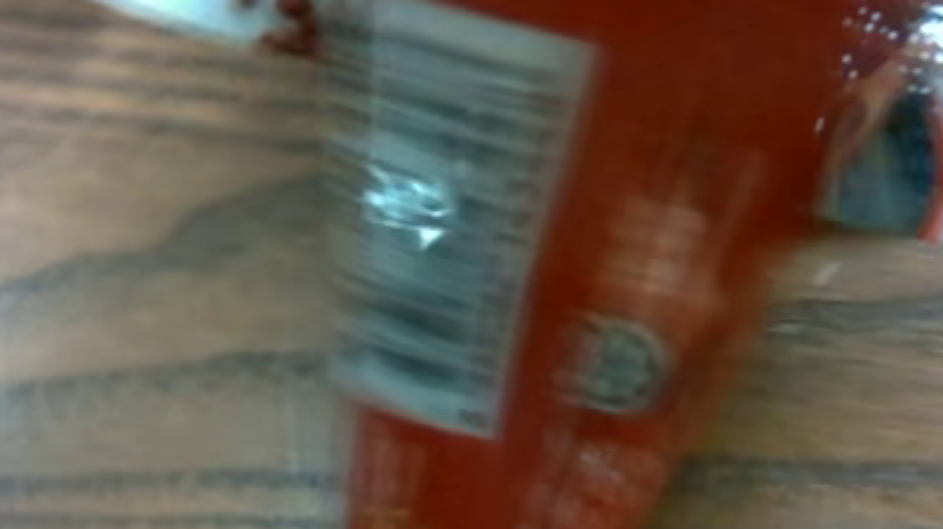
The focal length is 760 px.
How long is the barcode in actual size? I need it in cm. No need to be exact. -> 4 cm
